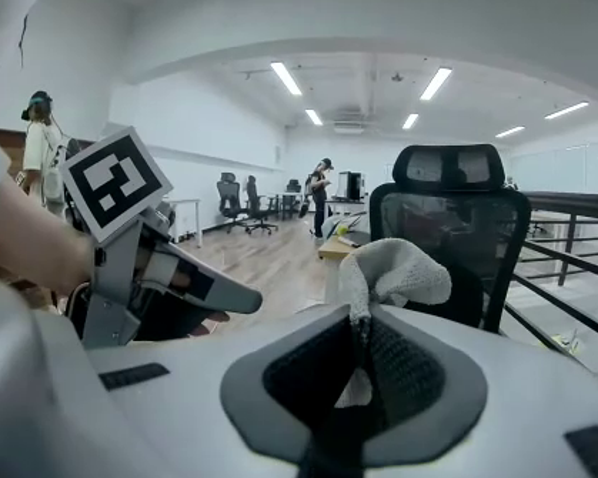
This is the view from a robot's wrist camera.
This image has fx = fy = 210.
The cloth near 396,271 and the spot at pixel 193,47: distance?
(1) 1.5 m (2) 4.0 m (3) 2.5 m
3
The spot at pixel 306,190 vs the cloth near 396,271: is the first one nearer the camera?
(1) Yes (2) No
2
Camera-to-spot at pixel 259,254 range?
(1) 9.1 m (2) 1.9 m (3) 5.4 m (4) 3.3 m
4
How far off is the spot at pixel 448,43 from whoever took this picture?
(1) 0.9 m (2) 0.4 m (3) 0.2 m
1
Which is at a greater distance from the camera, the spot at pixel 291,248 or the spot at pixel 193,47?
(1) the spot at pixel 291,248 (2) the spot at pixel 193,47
1
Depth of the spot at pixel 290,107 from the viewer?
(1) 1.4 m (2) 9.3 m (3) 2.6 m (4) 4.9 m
4
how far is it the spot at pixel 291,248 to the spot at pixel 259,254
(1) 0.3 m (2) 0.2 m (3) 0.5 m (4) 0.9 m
3
